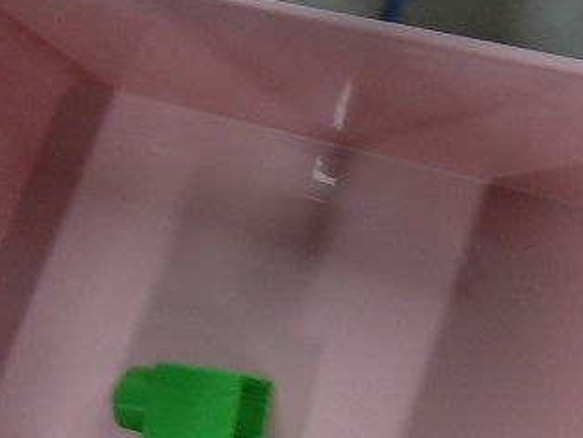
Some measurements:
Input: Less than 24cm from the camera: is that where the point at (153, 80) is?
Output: No
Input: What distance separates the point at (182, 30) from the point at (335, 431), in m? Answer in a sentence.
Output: In the real scene, the point at (182, 30) and the point at (335, 431) are separated by 0.160m, point to point.
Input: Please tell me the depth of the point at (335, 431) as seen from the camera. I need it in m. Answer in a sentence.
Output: Along the camera's viewing axis, the point at (335, 431) is 0.331m out.
